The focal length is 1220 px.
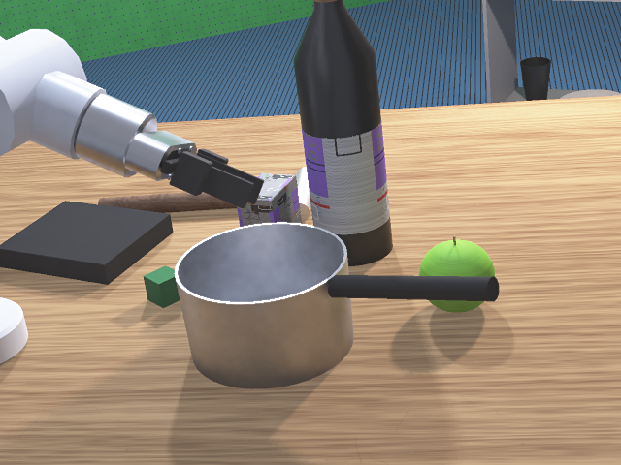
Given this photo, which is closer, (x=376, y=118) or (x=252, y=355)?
(x=252, y=355)

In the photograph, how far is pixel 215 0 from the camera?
4.858m

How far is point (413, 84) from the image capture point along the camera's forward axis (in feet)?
13.520

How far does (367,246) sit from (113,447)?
394mm

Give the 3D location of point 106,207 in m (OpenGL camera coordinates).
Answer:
(-0.255, 0.031, -1.521)

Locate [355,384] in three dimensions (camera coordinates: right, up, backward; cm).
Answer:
(4.3, -14.3, -114.9)

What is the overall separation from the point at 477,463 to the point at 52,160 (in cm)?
95.0

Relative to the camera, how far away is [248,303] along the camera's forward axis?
1.116m

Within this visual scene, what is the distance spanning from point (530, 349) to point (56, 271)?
568mm

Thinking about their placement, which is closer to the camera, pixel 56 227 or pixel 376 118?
pixel 376 118

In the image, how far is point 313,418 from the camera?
1105mm

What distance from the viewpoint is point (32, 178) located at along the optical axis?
5.599ft

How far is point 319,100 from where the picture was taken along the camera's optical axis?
1.282 meters

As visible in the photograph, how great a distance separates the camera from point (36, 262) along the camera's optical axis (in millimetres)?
1427

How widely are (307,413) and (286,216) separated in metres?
0.310

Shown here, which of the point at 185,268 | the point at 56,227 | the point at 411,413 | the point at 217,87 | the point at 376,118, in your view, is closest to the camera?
the point at 411,413

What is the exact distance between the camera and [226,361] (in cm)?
115.6
